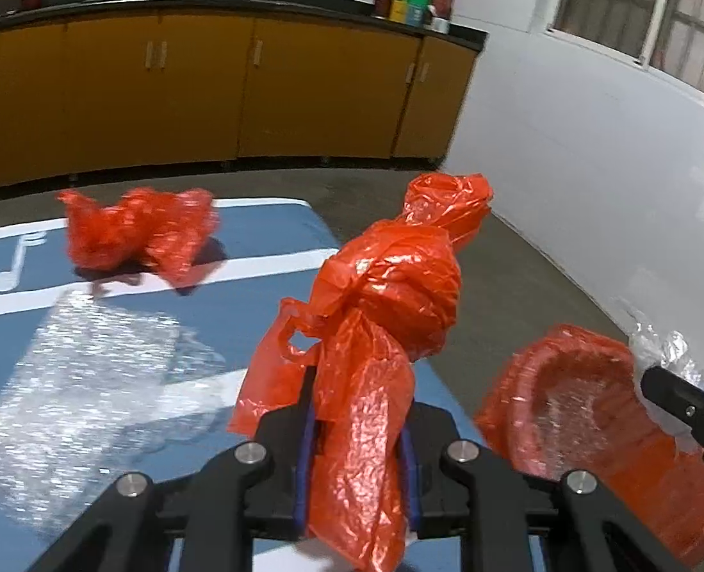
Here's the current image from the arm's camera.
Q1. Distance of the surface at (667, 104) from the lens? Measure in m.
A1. ~0.984 metres

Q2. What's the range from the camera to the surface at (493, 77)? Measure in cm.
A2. ~170.7 centimetres

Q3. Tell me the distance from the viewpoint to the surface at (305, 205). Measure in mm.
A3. ~493 millimetres

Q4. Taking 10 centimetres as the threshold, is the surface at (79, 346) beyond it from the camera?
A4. yes

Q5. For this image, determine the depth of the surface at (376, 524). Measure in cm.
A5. ~7.4 centimetres

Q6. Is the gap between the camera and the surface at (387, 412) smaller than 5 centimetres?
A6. no

